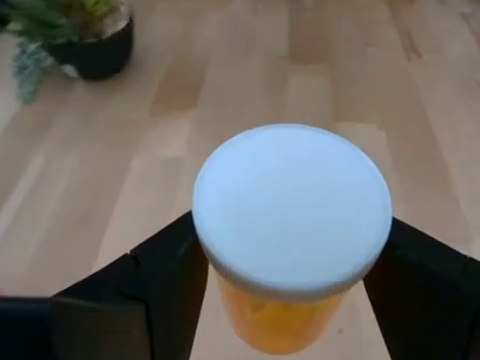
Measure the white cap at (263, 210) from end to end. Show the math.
Real span ≈ 4.4 cm
Opposite edges: (192, 210), (392, 210)
Apparent span = 392 - 192 = 200 px
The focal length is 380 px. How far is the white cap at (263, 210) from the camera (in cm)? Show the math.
Depth = focal length * real span / apparent span = 380 * 4.4 / 200 = 8.4 cm
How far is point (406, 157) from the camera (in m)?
0.343
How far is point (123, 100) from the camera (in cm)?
40.2
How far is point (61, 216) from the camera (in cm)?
30.4
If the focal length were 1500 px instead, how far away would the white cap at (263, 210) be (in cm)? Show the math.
Depth = focal length * real span / apparent span = 1500 * 4.4 / 200 = 33.0 cm
